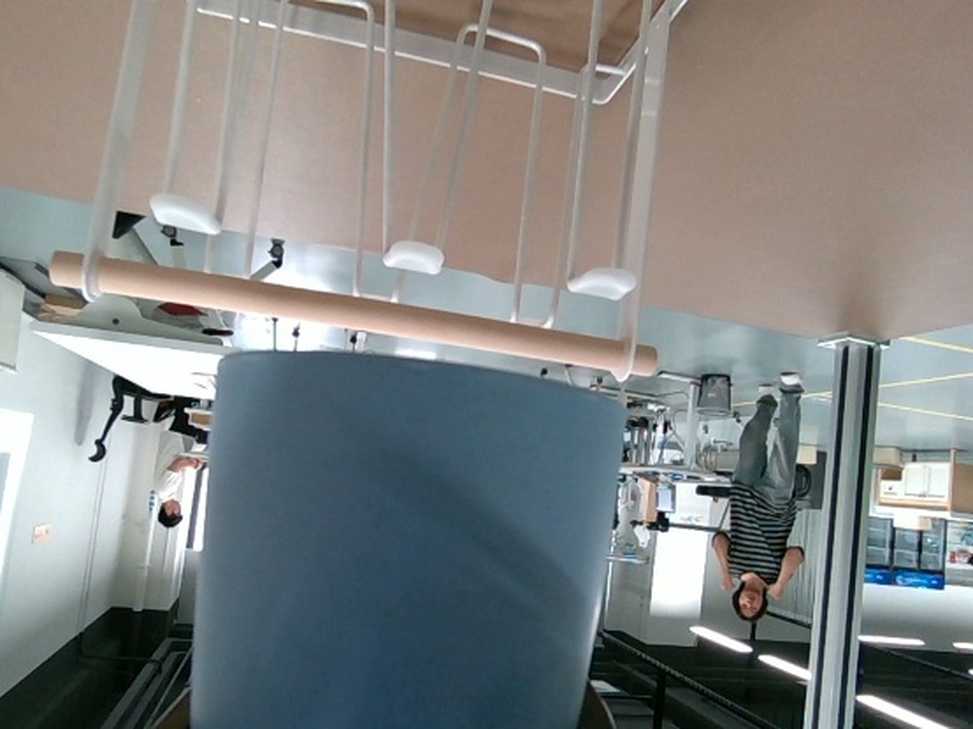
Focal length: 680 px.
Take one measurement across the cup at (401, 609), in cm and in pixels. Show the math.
Actual size: about 6.3 cm
Edge pixels: (199, 590), (593, 627)
Apparent size = sqrt((593 - 199)^2 + (627 - 590)^2) = 396 px
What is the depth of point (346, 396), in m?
0.092
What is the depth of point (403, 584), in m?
0.093
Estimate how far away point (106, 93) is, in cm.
45.4
